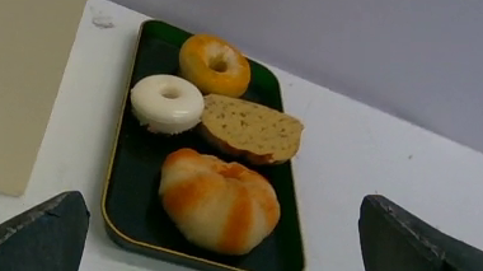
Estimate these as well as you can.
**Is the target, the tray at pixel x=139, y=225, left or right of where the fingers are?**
Left.

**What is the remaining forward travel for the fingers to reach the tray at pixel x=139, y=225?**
121 millimeters.

